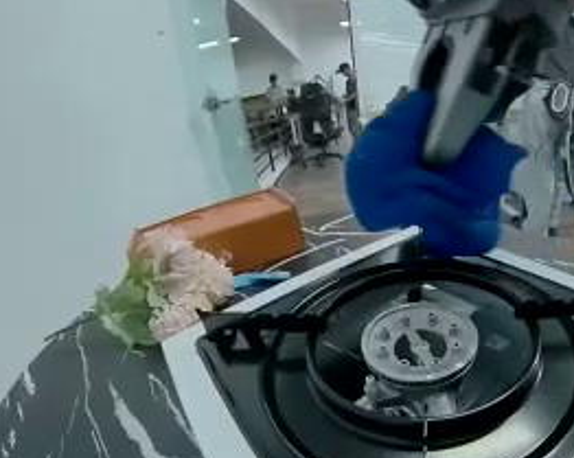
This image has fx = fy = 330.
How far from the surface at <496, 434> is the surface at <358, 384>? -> Around 7.4 centimetres.
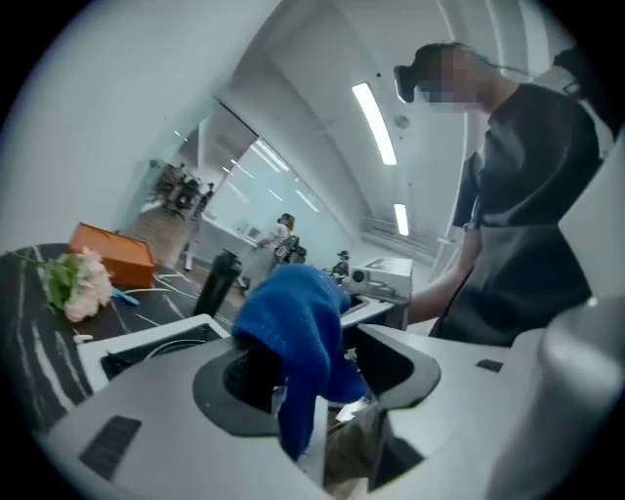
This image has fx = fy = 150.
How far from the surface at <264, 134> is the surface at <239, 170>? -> Around 79.6 centimetres.
